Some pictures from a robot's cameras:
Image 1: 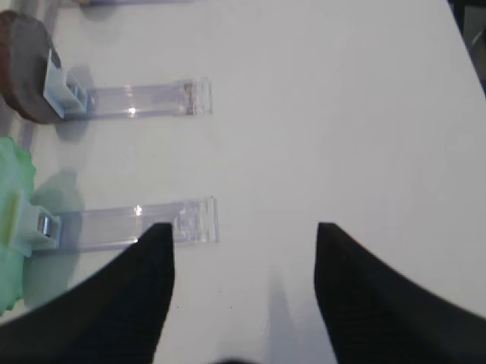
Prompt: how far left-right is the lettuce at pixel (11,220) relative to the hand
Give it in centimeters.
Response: left by 16.5

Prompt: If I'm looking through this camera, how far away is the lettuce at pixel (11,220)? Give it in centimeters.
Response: 26.7

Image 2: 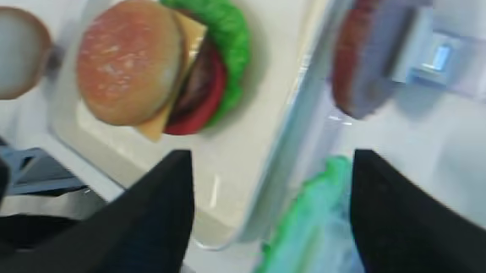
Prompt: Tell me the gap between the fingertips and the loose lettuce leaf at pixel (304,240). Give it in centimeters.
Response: 10.7

